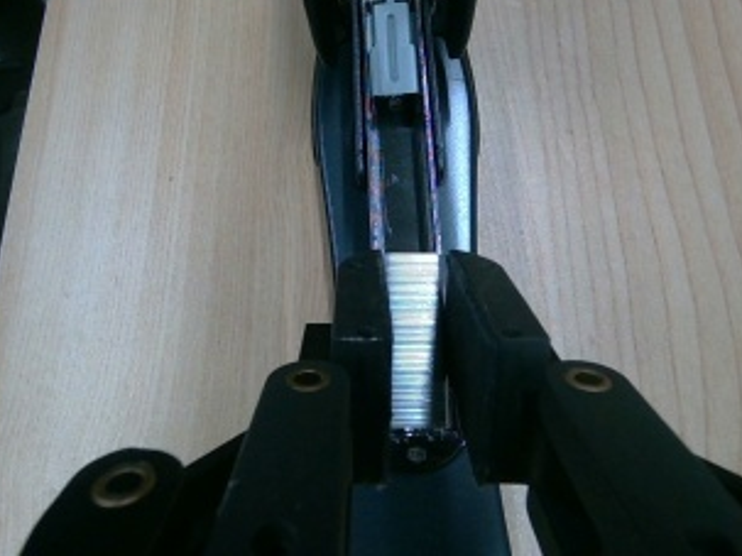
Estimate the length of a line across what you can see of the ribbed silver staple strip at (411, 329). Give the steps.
True size ~ 3.3 cm
Edges: (411, 253), (411, 427)
Size in the image = 427 - 253 = 174 px
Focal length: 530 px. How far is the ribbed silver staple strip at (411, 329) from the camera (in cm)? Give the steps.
Distance = focal length * true size / size in the image = 530 * 3.3 / 174 = 10.1 cm
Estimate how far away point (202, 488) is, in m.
0.063
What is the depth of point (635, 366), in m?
0.155
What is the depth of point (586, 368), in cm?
7.2
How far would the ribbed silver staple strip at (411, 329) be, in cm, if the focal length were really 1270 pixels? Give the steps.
Distance = focal length * true size / size in the image = 1270 * 3.3 / 174 = 24.1 cm
